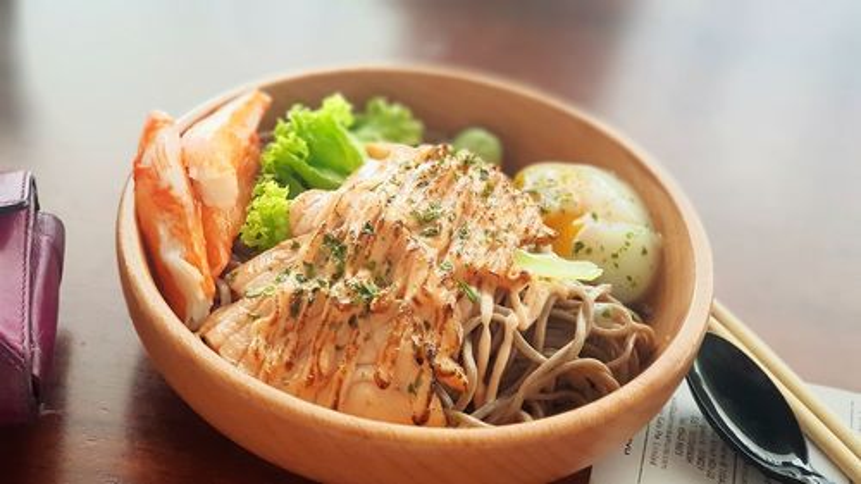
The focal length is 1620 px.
Tell me the distance between the bowl rim near (412, 431) and the soft-boiled egg near (596, 223). Report lengths in inches. -> 5.4 inches
Give me the depth of the bowl rim near (412, 431). Report lengths in inches. -> 17.8 inches
Of the soft-boiled egg near (596, 223) and the bowl rim near (412, 431), name the bigger one. -> the bowl rim
